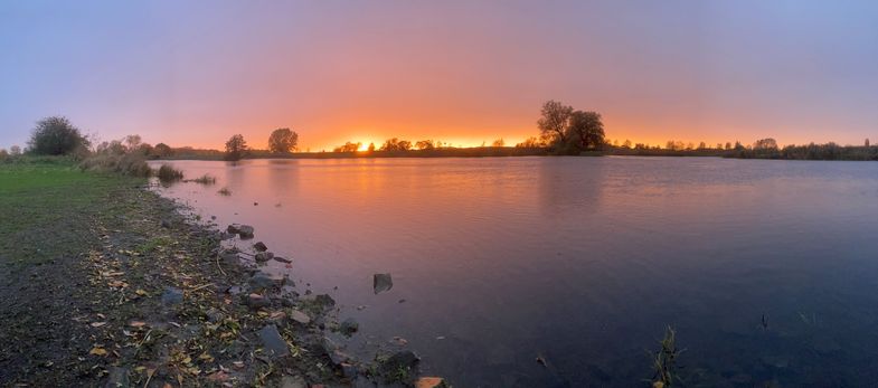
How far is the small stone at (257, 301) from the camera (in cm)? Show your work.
Opposite edges: (245, 300), (270, 302)
Real size ~ 36.5 cm
Size in the image = sqrt((270 - 245)**2 + (302 - 300)**2) = 25 px
Focal length ~ 440 px
Distance = focal length * real size / size in the image = 440 * 36.5 / 25 = 642.4 cm
